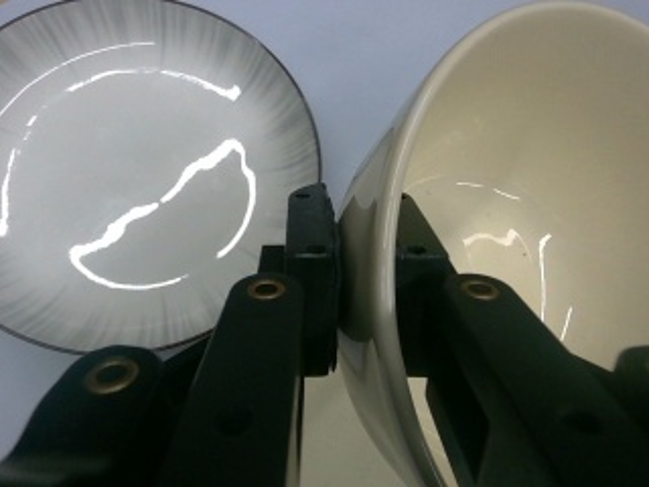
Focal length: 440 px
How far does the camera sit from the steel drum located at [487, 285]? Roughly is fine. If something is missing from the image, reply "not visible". not visible
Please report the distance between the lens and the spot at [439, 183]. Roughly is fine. 6 inches.
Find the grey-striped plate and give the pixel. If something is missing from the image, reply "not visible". [114, 173]
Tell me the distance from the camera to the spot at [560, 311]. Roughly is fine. 7 inches.
